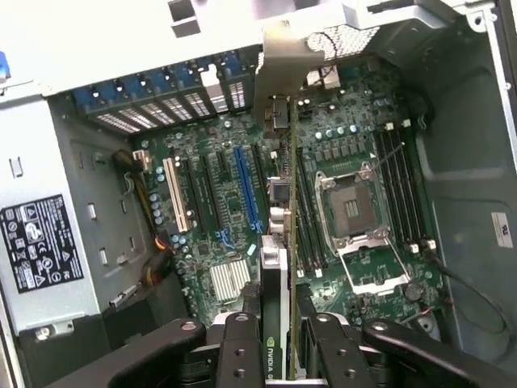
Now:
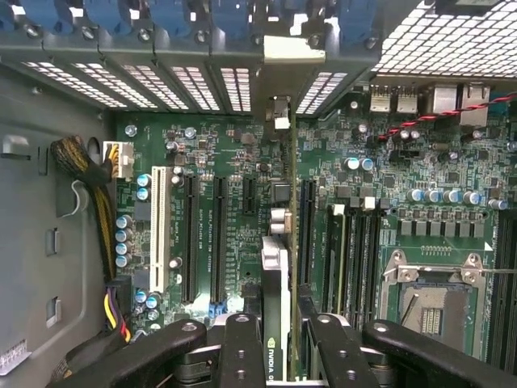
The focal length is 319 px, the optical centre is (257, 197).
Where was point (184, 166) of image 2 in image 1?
[180, 156]
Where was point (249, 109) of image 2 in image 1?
[208, 113]
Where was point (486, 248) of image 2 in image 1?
[371, 156]
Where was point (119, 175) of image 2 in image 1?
[146, 169]
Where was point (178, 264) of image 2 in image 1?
[192, 214]
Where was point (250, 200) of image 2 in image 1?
[223, 165]
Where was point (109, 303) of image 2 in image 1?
[158, 240]
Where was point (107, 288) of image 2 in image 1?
[155, 234]
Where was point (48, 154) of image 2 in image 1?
[111, 160]
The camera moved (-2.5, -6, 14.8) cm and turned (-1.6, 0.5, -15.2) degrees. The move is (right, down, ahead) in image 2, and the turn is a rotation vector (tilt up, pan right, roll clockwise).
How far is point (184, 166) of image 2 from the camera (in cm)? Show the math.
In image 1: (180, 156)
Lens distortion: small
Corrected for the turn = (180, 156) rotated by (1.6, -0.5, 15.2) degrees = (191, 128)
Shift in y = 128 - 166 = -38 px
Pixels from centre = 128 - 197 = -69 px
Depth = (focal length * move down - pixels from centre * move ahead) / shift = (319 * (-6) - (-69) * 14.8) / (-38) = (-1914 - (-1021.2)) / (-38) = -892.8 / (-38) = 23.5 cm
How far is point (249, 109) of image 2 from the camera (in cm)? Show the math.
In image 1: (208, 113)
Lens distortion: small
Corrected for the turn = (208, 113) rotated by (1.6, -0.5, 15.2) degrees = (230, 93)
Shift in x = 230 - 249 = -19 px
Pixels from centre = 230 - 257 = -27 px
Depth = (focal length * move right - pixels from centre * move ahead) / shift = (319 * (-2.5) - (-27) * 14.8) / (-19) = (-797.5 - (-399.6)) / (-19) = -397.9 / (-19) = 20.9 cm
